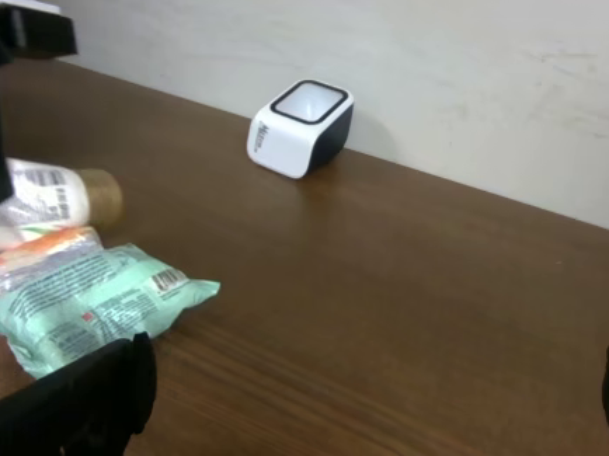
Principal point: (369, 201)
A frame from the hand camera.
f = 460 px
**Question:** Using the camera's axis convention (x right, y down, z forward), give the vector in inches that goes from the gripper's fingertips to the teal packet.
**Answer:** (-6.1, 0.9, 7.2)

**Question:** Please provide the x, y, z coordinates, in inches, of the cream tube in a frame centered at the closed fingertips of the gripper and aligned with the camera (x right, y down, z forward).
**Answer:** (-8.5, -1.5, 8.8)

